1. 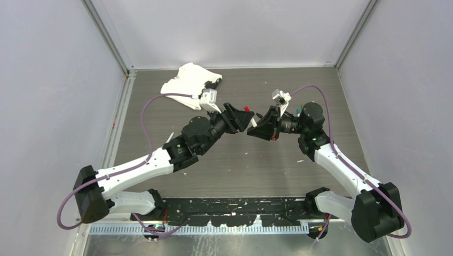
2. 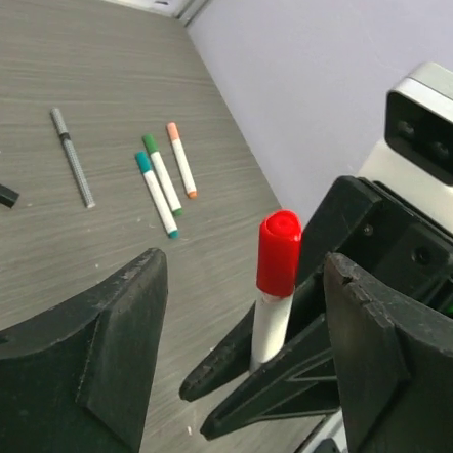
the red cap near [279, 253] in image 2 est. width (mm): 12
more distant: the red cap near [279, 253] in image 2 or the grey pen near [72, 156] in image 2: grey pen
